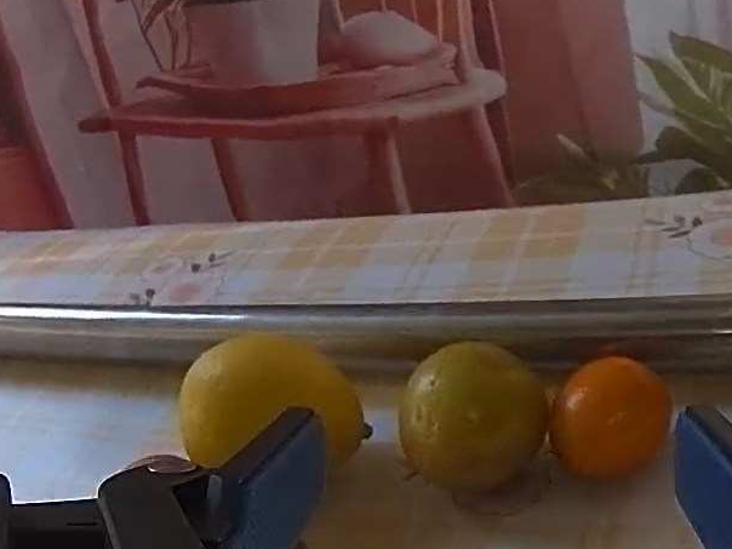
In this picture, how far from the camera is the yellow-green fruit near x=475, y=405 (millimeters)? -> 274 mm.
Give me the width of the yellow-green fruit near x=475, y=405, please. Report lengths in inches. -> 2 in.
